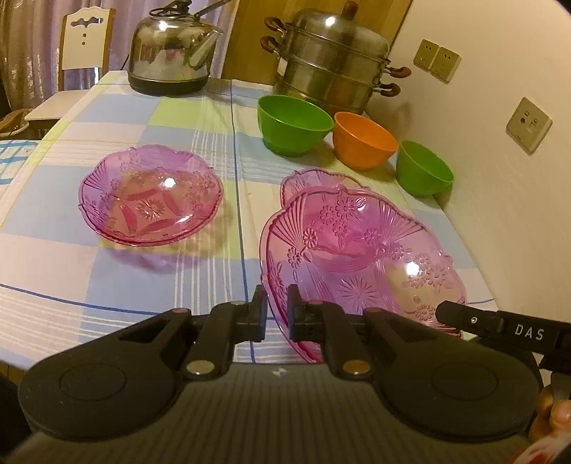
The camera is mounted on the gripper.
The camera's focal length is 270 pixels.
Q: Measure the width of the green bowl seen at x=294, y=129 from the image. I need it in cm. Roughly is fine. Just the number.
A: 12
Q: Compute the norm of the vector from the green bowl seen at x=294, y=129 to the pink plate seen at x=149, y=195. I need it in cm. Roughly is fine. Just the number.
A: 25
